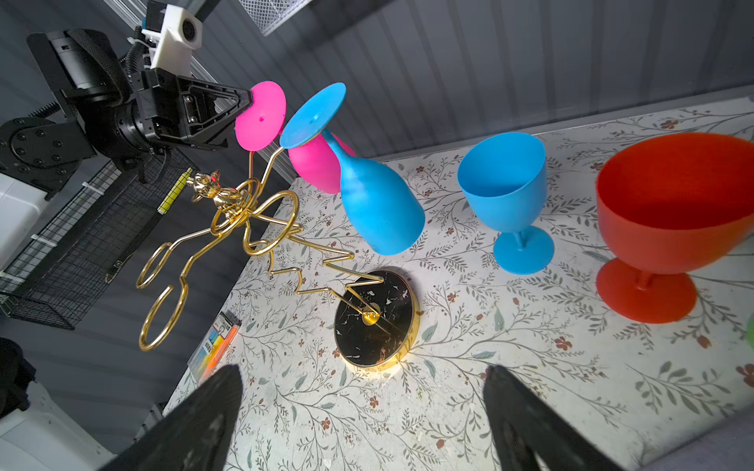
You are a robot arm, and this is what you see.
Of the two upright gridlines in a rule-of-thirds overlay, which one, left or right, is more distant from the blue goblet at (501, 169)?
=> left
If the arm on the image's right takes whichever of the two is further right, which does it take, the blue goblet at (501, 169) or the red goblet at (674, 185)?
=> the red goblet
